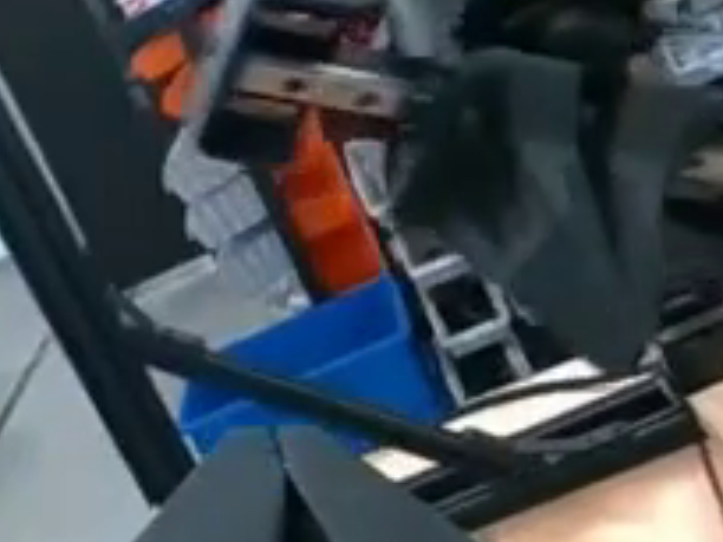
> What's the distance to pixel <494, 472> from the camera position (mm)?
827
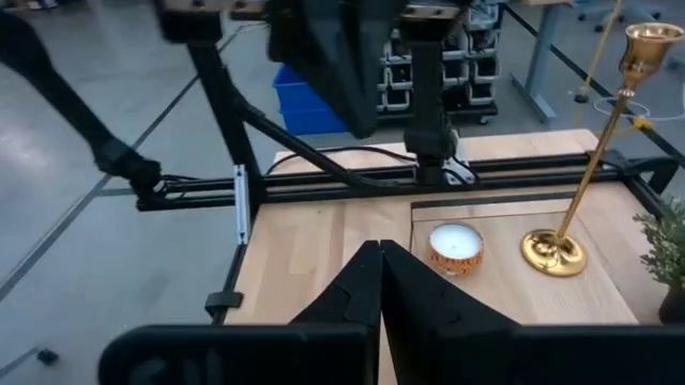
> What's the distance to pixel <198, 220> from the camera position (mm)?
2100
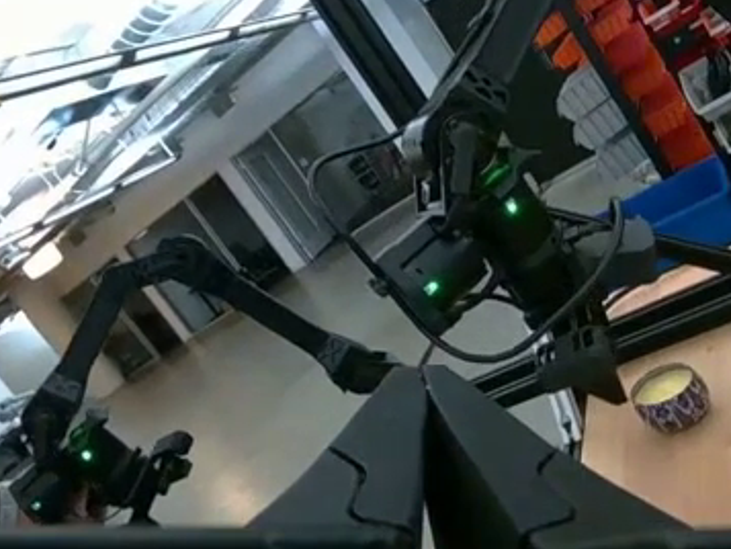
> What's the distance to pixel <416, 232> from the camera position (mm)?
514
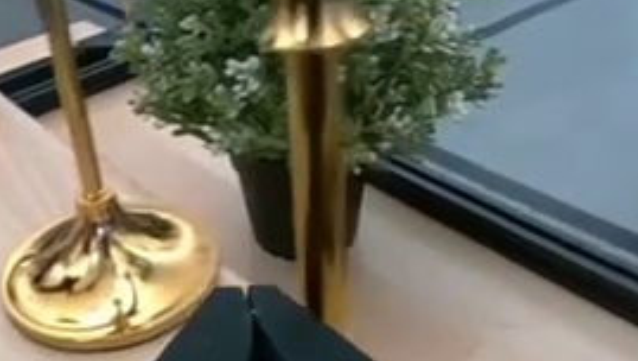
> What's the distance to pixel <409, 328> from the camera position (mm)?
422
